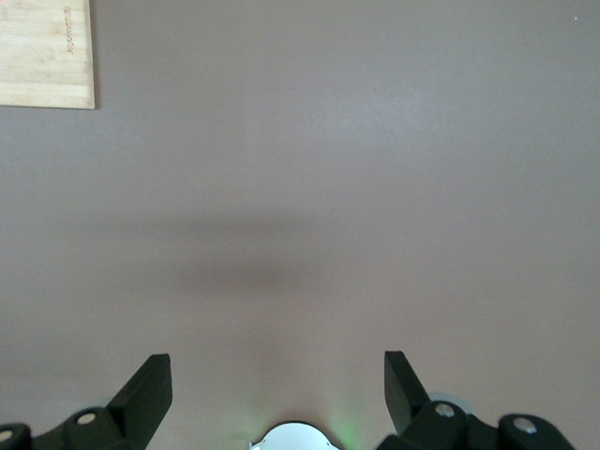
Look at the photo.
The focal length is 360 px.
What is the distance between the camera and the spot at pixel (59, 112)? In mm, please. 626
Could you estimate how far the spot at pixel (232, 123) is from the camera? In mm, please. 613
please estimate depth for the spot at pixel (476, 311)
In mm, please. 648
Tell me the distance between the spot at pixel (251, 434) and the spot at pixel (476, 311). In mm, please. 495
